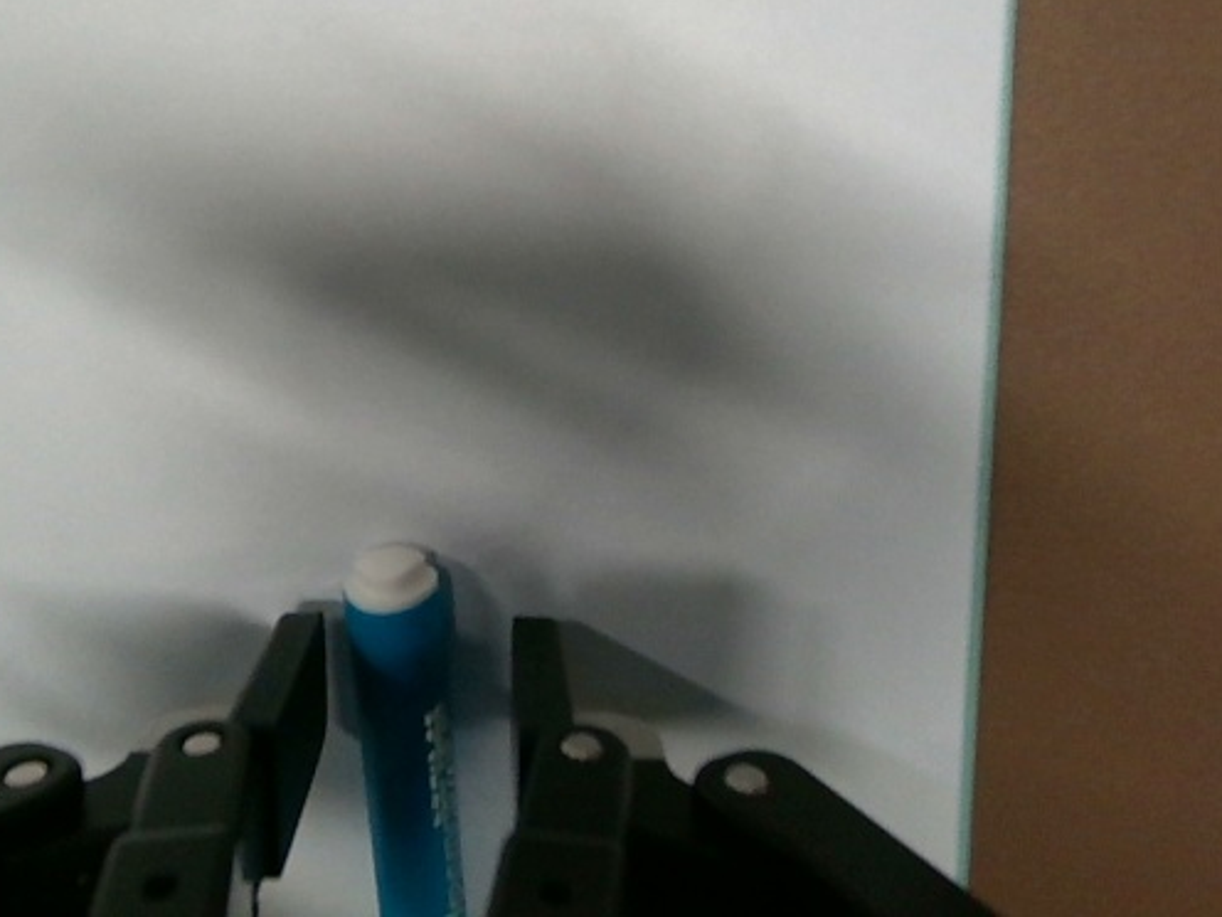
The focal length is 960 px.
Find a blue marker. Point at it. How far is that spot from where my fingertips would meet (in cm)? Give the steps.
Where the fingertips would meet: pixel (423, 676), depth ~ 16.4 cm
Blue marker: pixel (410, 733), depth ~ 15.2 cm
Ahead = object depth - fingertip depth = 15.2 - 16.4 = -1.2 cm
Right of the fingertips ~ -0.1 cm
Down from the fingertips ~ 0.5 cm
Total distance = sqrt(ahead**2 + right**2 + down**2) = sqrt((-1.2)**2 + (-0.1)**2 + 0.5**2) = 1.3 cm
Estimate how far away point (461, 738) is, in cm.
16.7
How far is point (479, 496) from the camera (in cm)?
15.7
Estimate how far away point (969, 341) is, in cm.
14.7
